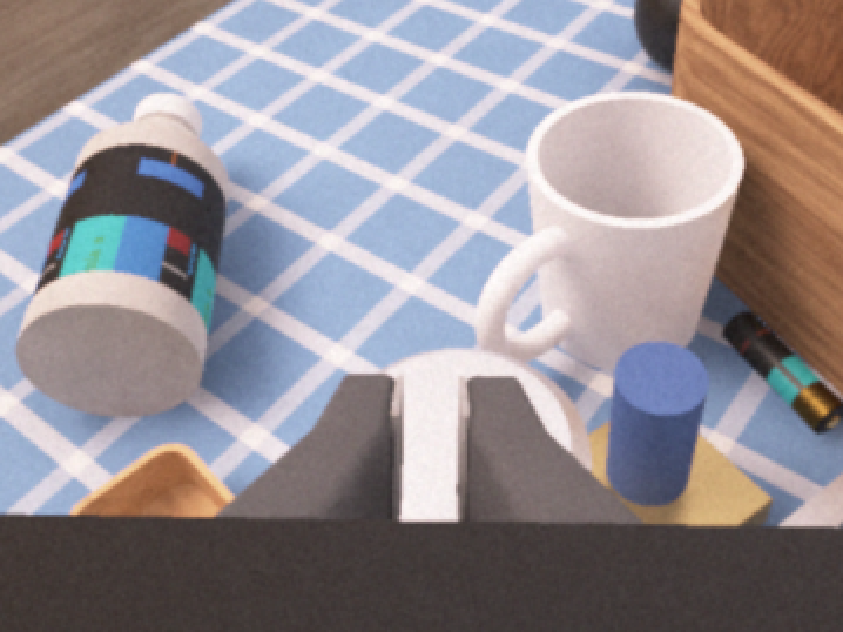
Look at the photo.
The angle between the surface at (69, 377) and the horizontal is 90 deg.
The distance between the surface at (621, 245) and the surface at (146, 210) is 0.172 m.
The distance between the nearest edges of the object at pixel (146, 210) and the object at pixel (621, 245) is 0.099 m.
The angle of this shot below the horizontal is 48 deg.
